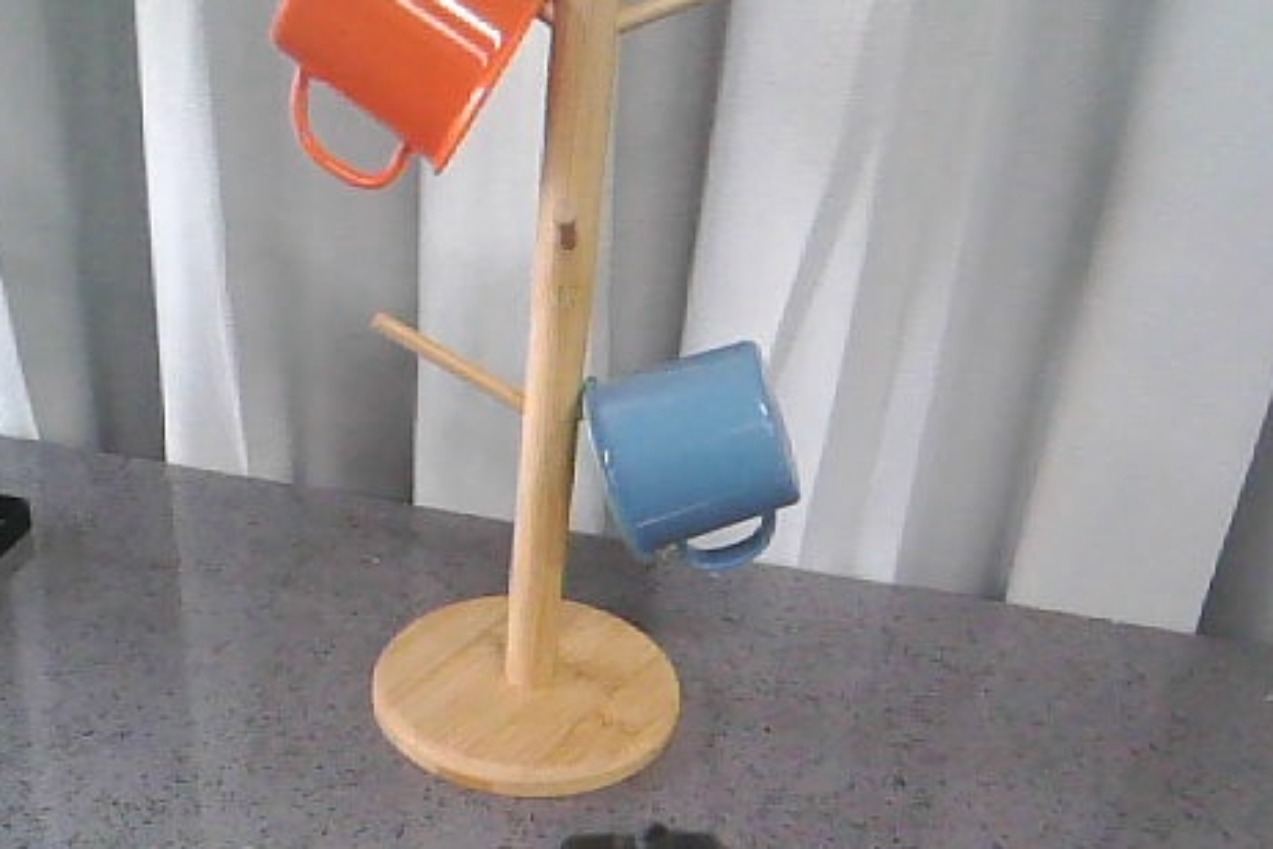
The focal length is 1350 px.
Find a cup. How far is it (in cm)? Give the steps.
Location: (688, 438)
Edges: (609, 488), (787, 440)
Size in pixels = sqrt((787 - 609)^2 + (488 - 440)^2) = 184 px
Real size ≈ 6.7 cm
Distance = focal length * real size / size in pixels = 1350 * 6.7 / 184 = 49.2 cm
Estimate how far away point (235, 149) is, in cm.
62.5
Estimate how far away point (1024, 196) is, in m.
0.604
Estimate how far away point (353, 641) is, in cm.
61.1
